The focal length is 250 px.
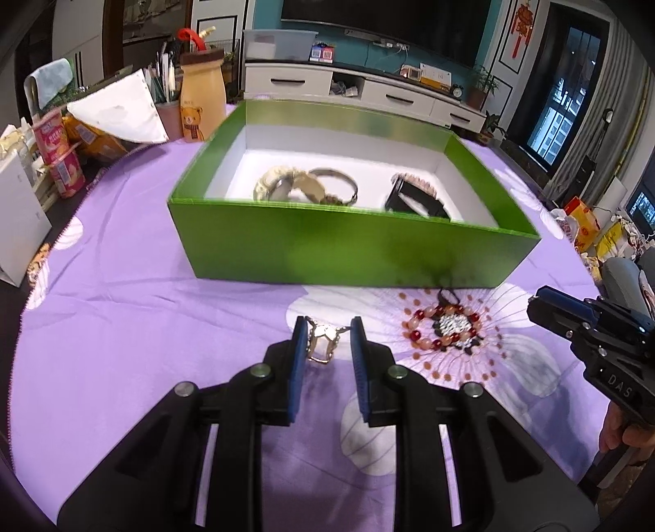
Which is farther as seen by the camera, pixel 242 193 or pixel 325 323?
pixel 242 193

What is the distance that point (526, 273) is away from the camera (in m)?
0.24

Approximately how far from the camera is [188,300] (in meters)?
0.16

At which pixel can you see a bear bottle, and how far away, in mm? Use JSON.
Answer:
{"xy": [201, 98], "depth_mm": 257}

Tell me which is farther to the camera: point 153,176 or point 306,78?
point 306,78

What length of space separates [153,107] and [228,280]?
0.31 m

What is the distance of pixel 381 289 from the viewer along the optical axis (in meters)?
0.19

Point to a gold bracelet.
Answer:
[321, 343]

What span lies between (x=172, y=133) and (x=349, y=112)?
0.27 meters

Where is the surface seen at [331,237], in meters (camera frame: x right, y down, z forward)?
(0.002, -0.013, 0.145)

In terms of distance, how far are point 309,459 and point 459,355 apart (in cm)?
13.0

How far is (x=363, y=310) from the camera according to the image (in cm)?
17.8

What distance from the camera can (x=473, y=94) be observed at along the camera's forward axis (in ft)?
5.49

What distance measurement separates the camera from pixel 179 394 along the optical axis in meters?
0.06

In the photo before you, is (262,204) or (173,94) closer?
(262,204)

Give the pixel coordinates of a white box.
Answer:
[16, 213]

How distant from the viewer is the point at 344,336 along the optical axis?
6.41 inches

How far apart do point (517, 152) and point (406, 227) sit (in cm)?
305.2

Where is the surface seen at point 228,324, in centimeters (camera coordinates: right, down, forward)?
(-6.5, 4.3, 15.4)

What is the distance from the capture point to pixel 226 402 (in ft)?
0.20

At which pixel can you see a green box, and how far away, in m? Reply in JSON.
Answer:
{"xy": [351, 249], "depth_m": 0.154}
